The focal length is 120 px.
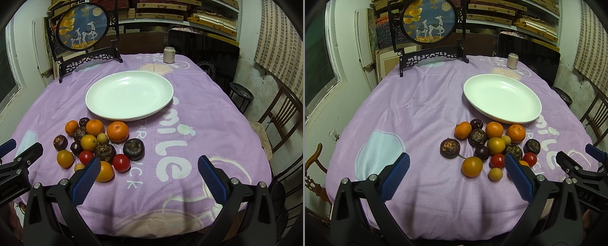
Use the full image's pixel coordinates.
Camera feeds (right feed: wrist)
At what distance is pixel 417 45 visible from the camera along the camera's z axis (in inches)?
41.41

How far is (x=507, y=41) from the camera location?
95.8 cm

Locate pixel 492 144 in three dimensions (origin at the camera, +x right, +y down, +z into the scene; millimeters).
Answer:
(68, 46, 210)

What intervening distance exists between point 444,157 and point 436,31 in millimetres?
596

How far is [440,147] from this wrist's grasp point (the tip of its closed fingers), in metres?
0.096

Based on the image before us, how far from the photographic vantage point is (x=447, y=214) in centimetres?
13.5

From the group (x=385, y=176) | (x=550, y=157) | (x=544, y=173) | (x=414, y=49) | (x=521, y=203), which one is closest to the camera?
(x=385, y=176)

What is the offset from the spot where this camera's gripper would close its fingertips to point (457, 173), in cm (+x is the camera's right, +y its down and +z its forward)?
(0.2, 6.0, 6.3)

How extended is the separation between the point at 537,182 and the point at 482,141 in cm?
17.0

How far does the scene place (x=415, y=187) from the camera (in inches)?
6.64

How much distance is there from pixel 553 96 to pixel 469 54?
3.444 ft

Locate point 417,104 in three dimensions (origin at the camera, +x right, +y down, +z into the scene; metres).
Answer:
(-0.116, -0.047, 0.329)

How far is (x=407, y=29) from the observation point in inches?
15.61

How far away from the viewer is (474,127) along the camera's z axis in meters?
0.252

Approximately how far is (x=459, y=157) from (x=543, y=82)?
1.929 ft

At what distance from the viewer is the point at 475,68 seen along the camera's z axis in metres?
0.542

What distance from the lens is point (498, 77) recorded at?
0.413 metres

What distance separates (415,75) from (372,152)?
1.298ft

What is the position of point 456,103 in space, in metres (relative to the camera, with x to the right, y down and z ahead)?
(0.000, -0.048, 0.333)

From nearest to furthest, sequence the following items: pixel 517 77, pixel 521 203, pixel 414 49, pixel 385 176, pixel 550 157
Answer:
1. pixel 385 176
2. pixel 521 203
3. pixel 550 157
4. pixel 517 77
5. pixel 414 49

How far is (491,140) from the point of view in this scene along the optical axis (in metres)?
0.214

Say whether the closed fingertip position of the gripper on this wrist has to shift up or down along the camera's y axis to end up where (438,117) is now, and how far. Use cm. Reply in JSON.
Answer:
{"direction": "up", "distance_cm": 4.3}

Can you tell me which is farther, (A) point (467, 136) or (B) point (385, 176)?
(A) point (467, 136)

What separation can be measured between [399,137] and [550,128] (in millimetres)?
412

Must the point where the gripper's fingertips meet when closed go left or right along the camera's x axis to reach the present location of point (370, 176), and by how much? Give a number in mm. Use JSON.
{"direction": "left", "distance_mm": 62}

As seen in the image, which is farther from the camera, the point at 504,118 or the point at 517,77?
the point at 517,77

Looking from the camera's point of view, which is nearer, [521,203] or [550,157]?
[521,203]
